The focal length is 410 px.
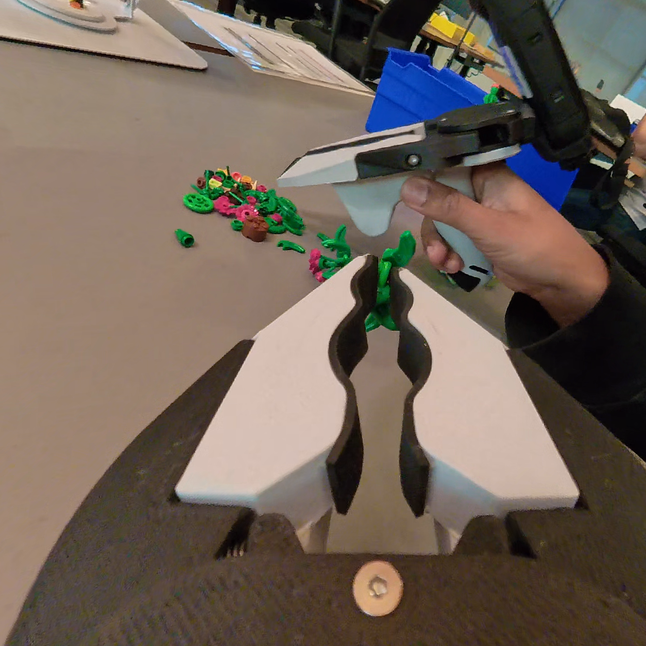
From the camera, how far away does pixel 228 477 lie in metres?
0.07

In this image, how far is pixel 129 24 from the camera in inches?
18.50

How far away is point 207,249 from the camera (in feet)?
0.86

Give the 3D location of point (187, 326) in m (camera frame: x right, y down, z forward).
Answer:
(-0.063, 0.000, 0.216)

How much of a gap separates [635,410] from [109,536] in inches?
12.12

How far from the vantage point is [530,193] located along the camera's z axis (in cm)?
23.9

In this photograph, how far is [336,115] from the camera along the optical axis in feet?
1.83

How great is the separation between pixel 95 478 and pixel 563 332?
25.8 centimetres

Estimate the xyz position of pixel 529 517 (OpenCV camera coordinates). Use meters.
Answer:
(0.031, 0.029, 0.059)

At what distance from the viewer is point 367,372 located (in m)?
0.24

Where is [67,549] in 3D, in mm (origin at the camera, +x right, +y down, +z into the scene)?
(-34, 31, 65)

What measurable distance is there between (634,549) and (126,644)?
0.212 ft

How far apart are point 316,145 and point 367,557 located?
1.504 feet

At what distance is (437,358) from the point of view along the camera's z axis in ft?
0.29

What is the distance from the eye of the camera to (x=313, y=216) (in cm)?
34.0

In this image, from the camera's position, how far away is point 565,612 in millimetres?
46
